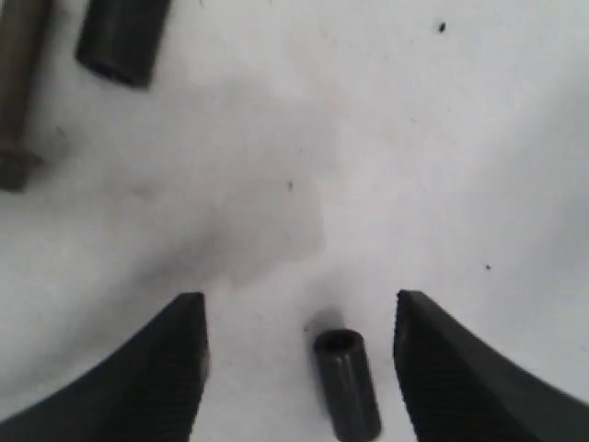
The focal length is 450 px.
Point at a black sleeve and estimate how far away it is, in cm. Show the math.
Pixel: (349, 383)
Edges: (323, 391), (371, 381)
Size in pixels = √((371 − 323)² + (391 − 381)²) = 49 px
Actual size ≈ 1.7 cm
Distance = focal length × actual size ÷ size in pixels = 450 × 1.7 ÷ 49 = 15.6 cm
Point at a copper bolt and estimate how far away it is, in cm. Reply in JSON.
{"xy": [18, 92], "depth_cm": 10.3}
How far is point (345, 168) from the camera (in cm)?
17.0
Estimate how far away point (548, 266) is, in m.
0.250
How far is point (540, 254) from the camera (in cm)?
24.5
